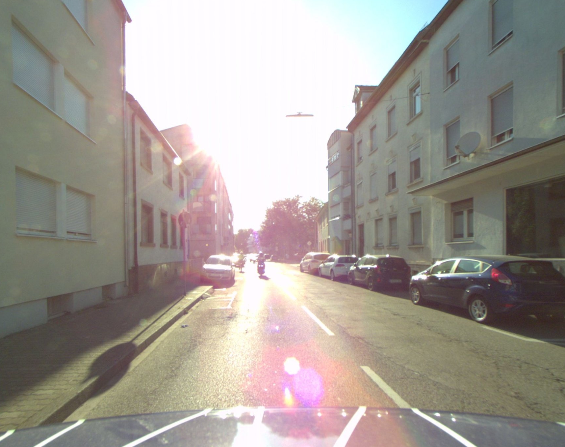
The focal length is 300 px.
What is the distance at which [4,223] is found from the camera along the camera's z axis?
500 cm

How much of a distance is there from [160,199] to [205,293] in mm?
5180

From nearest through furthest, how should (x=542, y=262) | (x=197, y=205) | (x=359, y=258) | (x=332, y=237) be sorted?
(x=542, y=262) < (x=359, y=258) < (x=332, y=237) < (x=197, y=205)

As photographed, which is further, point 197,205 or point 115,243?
point 197,205

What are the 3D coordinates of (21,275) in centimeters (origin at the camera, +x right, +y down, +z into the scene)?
(-497, 97, 528)

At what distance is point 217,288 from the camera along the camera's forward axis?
46.6 ft

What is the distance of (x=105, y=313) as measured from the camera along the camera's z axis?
7.63 meters

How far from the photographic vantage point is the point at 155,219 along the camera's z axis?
13121 millimetres

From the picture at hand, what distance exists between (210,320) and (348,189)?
20.7 meters

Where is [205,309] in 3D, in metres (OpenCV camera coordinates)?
(-2.37, 2.63, 8.82)

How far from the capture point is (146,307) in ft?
28.2

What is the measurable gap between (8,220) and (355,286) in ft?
41.0

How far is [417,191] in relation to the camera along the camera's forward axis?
15.8 m

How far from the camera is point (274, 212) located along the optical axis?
8011 centimetres

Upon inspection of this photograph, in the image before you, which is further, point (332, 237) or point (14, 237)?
point (332, 237)

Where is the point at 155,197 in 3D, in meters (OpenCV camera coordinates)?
(-5.72, -1.12, 13.22)

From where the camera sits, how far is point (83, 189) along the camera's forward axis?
25.1 feet

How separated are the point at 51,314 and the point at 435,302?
950 centimetres

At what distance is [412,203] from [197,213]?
27.6 metres

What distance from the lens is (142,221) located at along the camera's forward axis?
12013mm

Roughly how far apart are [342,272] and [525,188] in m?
8.79

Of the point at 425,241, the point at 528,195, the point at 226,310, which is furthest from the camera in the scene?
the point at 425,241
